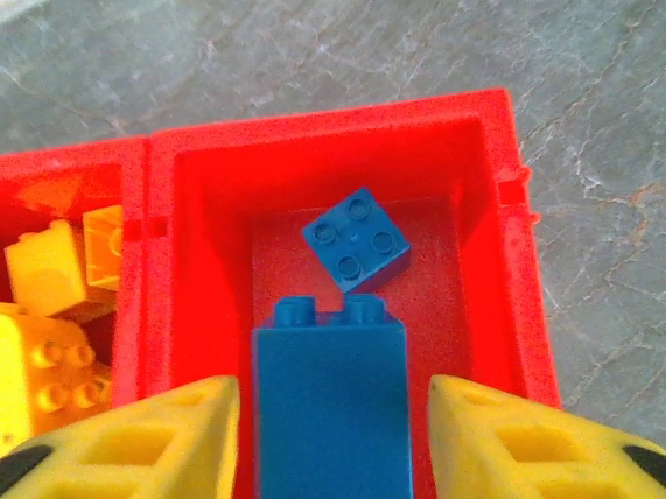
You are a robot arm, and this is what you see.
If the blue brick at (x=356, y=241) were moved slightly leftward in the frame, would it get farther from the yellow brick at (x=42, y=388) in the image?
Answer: no
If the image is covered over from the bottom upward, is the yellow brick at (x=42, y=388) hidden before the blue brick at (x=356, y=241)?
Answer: yes
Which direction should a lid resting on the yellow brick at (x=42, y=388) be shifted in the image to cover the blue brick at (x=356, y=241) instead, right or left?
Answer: right
